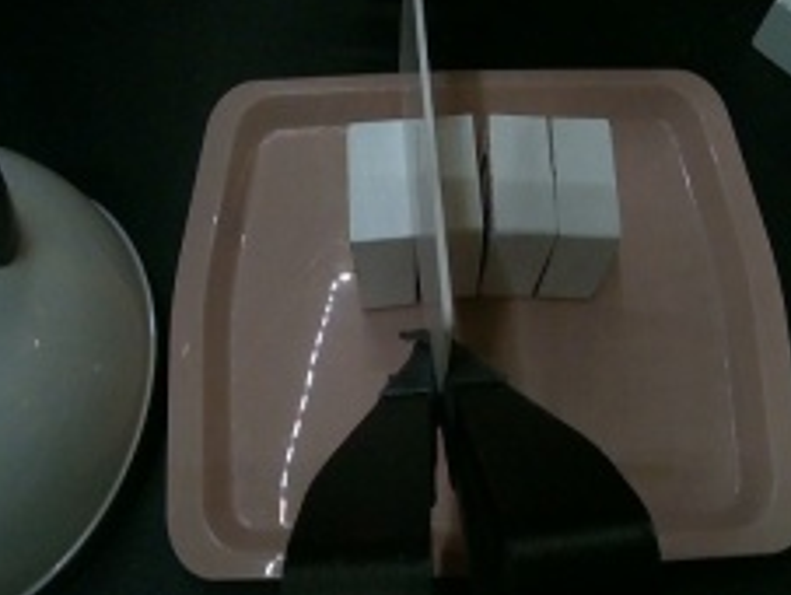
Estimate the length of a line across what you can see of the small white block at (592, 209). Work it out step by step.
Physical size ≈ 1.9 cm
Endpoints: (559, 207), (619, 211)
Size in pixels = √((619 - 559)² + (211 - 207)²) = 60 px
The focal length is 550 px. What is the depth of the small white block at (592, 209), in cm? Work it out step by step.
Depth = focal length × physical size / size in pixels = 550 × 1.9 / 60 = 17.4 cm
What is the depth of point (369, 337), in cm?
20.1
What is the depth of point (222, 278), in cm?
20.3
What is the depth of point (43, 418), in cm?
15.7
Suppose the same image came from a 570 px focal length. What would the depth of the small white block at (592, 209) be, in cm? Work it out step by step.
Depth = focal length × physical size / size in pixels = 570 × 1.9 / 60 = 18.1 cm
